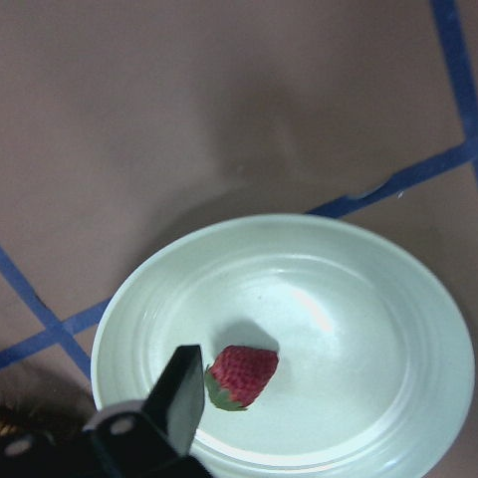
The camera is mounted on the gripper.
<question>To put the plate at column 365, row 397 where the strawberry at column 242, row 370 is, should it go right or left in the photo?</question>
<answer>Left</answer>
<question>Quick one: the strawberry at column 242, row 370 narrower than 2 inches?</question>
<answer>Yep</answer>
